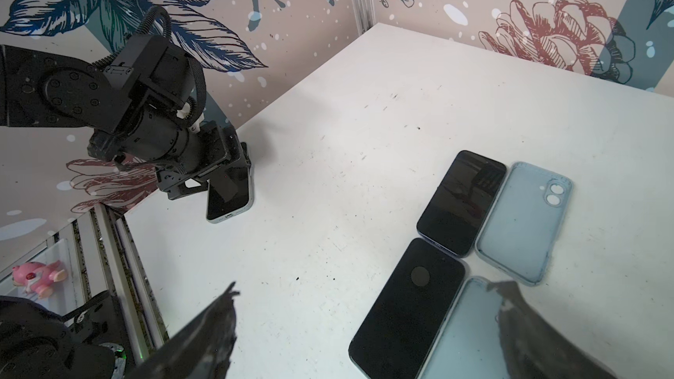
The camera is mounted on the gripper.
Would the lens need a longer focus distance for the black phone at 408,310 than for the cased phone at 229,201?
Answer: No
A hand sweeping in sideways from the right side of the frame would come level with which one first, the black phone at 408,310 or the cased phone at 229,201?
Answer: The black phone
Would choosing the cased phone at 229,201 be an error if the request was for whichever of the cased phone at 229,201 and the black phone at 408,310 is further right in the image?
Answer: Yes
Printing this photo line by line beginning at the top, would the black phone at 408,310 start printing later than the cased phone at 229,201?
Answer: Yes
